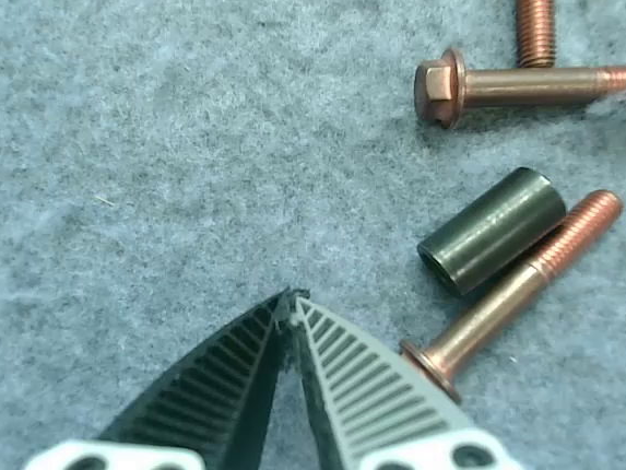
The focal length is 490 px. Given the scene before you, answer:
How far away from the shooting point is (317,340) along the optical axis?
11.2cm

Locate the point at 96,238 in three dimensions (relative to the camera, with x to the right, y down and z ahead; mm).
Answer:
(-62, 1, 141)

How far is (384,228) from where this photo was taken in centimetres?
13.7

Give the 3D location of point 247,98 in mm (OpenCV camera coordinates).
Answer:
(-19, -39, 142)

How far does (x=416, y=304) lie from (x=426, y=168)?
38 mm

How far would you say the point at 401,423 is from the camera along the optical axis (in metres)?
0.087

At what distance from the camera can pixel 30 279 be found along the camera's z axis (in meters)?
0.141

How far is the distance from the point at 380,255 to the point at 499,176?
3.9 cm

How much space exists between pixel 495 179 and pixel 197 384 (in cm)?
9.5

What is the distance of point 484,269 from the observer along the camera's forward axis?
4.81 inches

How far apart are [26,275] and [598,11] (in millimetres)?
179

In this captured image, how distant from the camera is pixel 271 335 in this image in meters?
0.118

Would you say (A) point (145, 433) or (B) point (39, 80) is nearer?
(A) point (145, 433)

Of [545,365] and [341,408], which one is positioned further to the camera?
[545,365]

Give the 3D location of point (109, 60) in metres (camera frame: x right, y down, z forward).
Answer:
(-0.060, -0.051, 0.146)

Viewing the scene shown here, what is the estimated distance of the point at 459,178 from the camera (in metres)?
0.137

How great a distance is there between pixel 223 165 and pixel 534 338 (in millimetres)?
98

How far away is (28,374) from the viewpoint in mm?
138

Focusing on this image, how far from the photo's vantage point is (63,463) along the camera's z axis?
0.072 metres

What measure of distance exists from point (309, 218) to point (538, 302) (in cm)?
6.6

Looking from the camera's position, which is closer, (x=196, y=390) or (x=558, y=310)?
(x=196, y=390)
